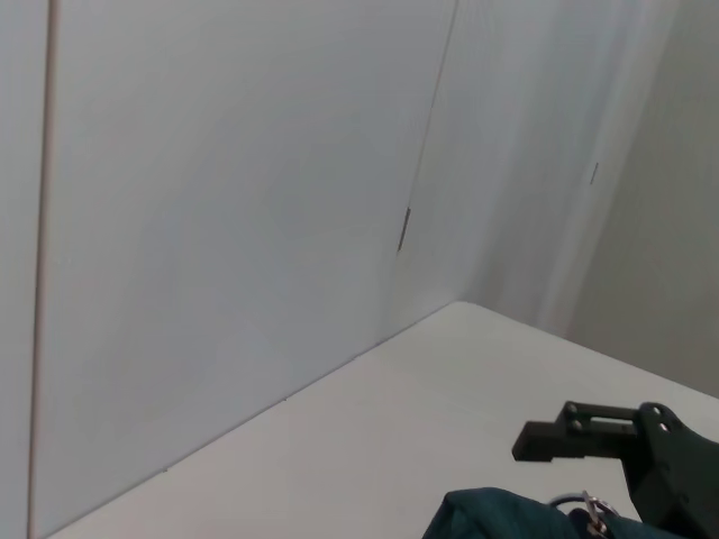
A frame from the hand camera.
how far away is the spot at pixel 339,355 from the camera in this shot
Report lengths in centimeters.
62.8 cm.
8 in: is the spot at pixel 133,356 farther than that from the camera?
Yes.
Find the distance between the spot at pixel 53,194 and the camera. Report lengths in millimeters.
305 mm.
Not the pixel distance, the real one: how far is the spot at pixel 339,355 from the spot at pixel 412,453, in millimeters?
124 mm.
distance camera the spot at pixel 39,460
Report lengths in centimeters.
35.9 cm.
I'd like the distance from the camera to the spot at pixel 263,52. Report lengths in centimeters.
38.6 cm.
